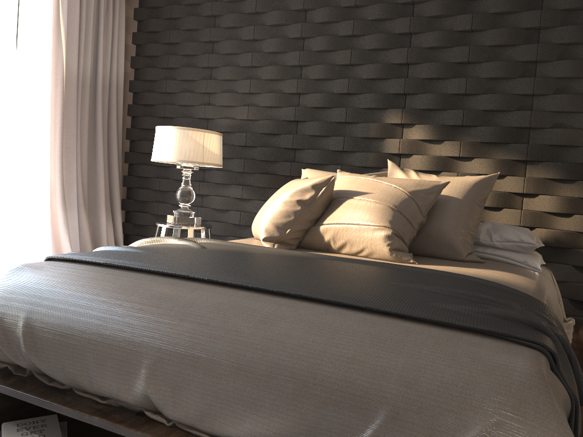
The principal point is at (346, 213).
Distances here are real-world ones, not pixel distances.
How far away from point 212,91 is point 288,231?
6.50 ft

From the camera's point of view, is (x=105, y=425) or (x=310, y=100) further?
(x=310, y=100)

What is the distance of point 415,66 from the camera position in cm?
330

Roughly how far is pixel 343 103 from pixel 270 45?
74 cm

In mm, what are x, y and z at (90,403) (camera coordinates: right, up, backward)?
(-721, -536, -1411)

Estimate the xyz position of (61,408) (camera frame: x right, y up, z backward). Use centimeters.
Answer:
(-79, -54, -138)

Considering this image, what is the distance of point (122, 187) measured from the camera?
4.35 metres

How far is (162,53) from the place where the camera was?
13.4ft

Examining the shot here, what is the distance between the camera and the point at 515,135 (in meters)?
3.06

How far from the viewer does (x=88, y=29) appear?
3.87 meters

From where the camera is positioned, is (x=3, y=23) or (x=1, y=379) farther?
(x=3, y=23)

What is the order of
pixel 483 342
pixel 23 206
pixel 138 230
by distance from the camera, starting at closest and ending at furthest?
pixel 483 342
pixel 23 206
pixel 138 230

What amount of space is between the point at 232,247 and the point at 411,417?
130 cm

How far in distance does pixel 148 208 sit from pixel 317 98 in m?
1.75

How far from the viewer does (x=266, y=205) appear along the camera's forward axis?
251 centimetres

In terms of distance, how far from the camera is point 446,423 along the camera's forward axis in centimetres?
105

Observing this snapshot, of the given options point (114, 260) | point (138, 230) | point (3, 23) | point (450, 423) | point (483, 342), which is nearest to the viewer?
point (450, 423)

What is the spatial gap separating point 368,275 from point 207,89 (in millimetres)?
2710

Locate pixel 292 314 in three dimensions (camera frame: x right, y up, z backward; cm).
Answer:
(-15, -27, -134)

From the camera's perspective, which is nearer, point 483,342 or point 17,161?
point 483,342

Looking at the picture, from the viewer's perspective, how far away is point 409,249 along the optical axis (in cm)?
254

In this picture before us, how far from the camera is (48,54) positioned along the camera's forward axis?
11.4 ft

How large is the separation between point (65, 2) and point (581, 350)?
3987 mm
